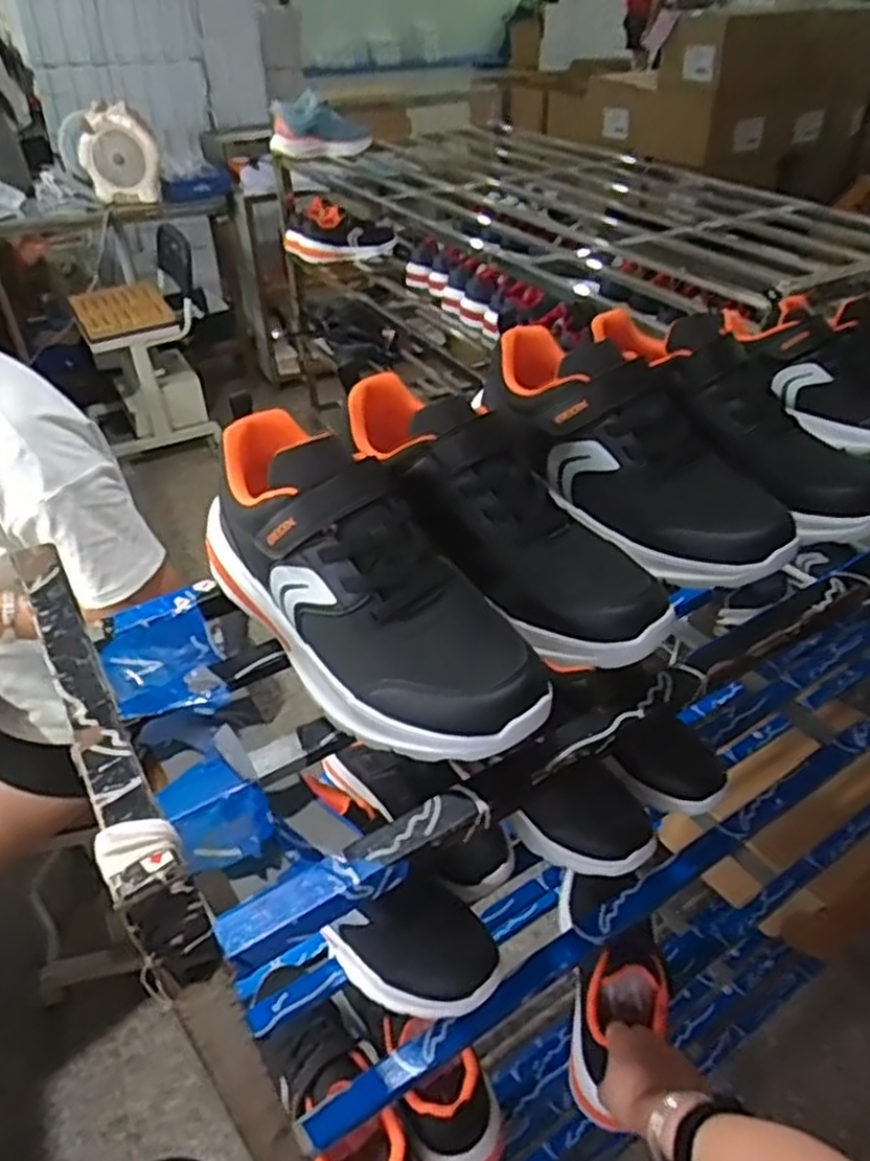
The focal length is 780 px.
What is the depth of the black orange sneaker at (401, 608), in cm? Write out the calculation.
Opposite edges: (227, 425), (496, 756)
Actual size across the line of sight ~ 23.9 cm
Apparent size = sqrt((496 - 227)**2 + (756 - 425)**2) = 427 px
Distance = focal length * actual size / apparent size = 780 * 23.9 / 427 = 43.7 cm
